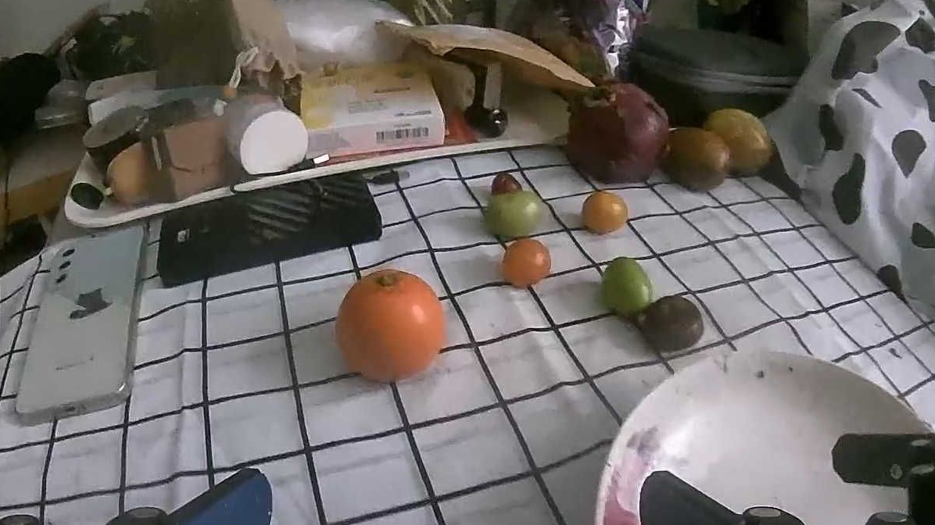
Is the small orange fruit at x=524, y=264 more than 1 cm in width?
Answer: Yes.
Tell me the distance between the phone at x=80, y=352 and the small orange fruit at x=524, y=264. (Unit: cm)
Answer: Approximately 25.6 cm.
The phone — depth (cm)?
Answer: Approximately 27.6 cm.
